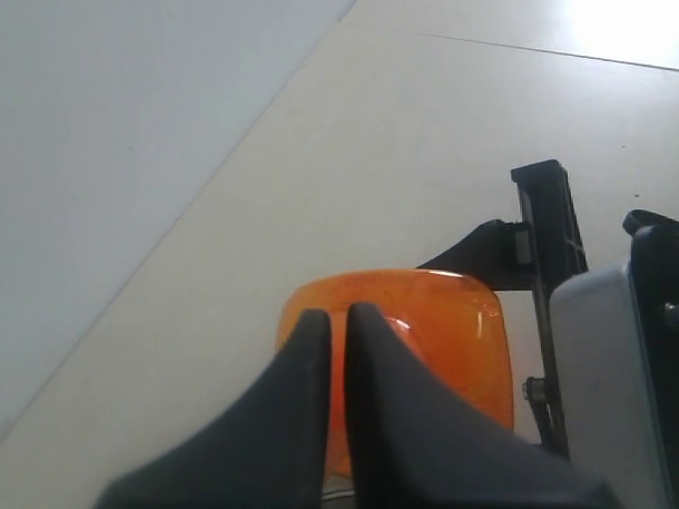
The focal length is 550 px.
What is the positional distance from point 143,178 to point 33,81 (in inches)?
5.36

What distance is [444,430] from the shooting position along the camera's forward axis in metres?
0.07

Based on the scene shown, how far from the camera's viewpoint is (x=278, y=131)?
53.4 cm

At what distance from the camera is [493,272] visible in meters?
0.23

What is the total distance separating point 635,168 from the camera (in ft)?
1.55

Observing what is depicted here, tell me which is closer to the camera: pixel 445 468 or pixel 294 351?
pixel 445 468

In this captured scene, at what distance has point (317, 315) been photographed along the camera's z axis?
114mm

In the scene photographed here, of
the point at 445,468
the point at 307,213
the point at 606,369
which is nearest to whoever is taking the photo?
the point at 445,468

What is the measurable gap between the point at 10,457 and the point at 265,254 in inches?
8.48

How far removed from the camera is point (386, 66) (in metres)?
0.58

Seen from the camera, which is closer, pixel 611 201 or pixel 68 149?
pixel 68 149

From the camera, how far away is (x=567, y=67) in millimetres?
560

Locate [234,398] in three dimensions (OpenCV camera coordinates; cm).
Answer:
(-7.1, 9.7, 37.7)

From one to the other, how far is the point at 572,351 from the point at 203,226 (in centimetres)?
36.8

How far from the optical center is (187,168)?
50.8cm

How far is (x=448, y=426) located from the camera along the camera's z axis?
72 millimetres

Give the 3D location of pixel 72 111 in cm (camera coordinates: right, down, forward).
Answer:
(-17.8, -9.5, 36.4)

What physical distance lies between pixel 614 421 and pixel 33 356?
1.275ft

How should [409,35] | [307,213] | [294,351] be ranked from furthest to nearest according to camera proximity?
[409,35]
[307,213]
[294,351]

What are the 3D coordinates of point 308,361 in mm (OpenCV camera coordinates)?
(-5, 18, 92)

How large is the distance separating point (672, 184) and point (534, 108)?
0.454ft

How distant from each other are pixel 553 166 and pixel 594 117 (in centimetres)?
33.8
